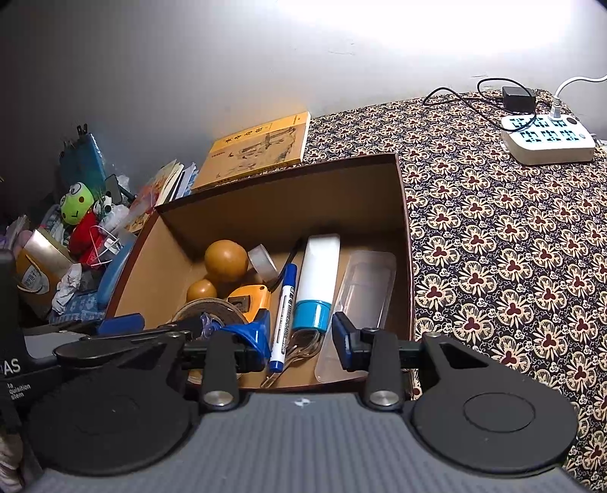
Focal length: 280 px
Prompt: How far from the camera would you say the point at (256, 139) is?
[A] 15.6 inches
[B] 10.6 inches
[C] 23.0 inches
[D] 7.2 inches
Response: [C]

Prompt: how much behind the point at (465, 154) is the point at (175, 127)
[A] 3.0 inches
[B] 5.7 inches
[C] 20.2 inches
[D] 10.7 inches
Response: [D]

Prompt: Compared with the point at (237, 57), is the point at (431, 397) closer to the camera?
[A] Yes
[B] No
Response: [A]

Prompt: I want to know how far the point at (130, 303) is from the camera.
[A] 6.9 inches
[B] 11.9 inches
Response: [B]

